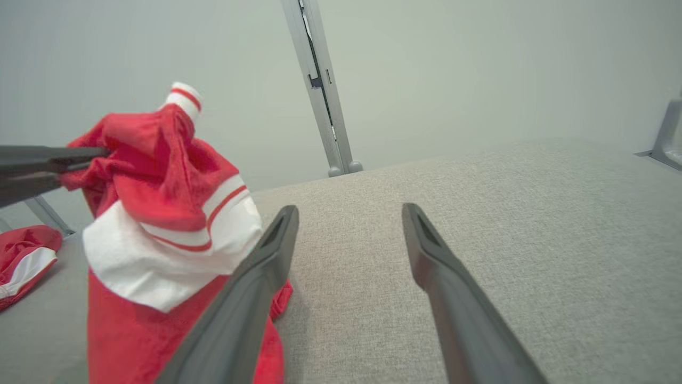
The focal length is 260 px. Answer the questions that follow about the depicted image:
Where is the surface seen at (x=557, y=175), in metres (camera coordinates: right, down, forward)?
(0.262, -0.020, 0.308)

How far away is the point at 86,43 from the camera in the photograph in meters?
0.609

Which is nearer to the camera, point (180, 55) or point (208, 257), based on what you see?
point (208, 257)

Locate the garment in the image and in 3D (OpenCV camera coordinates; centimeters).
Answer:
[159,213], at (-9.2, 1.1, 13.2)

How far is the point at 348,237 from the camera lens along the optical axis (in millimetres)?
286

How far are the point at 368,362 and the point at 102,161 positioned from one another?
0.210 m

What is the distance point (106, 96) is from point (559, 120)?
123.6cm

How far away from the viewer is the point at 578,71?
650 millimetres

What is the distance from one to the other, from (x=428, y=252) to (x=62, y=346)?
377 millimetres

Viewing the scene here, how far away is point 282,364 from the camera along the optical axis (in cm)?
17.8

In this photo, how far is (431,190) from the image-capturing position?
0.332m

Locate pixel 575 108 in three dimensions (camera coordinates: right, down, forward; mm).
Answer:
(648, -230, 696)

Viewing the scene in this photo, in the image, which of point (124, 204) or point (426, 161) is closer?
point (124, 204)

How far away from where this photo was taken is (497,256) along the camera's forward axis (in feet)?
0.736

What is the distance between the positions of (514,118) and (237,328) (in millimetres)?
860

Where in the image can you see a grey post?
(319,90)

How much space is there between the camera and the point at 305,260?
0.270 metres

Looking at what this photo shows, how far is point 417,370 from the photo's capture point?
0.545ft

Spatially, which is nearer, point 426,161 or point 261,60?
point 426,161
